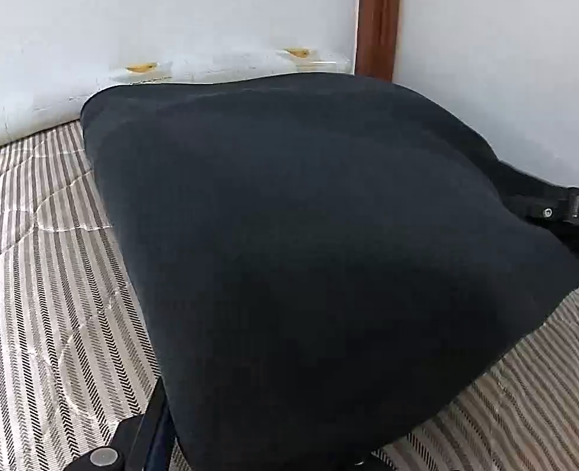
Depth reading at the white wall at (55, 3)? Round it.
33 cm
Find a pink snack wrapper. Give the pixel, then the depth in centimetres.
no pink snack wrapper visible
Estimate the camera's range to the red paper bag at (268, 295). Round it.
not in this picture
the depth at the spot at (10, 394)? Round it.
12 cm
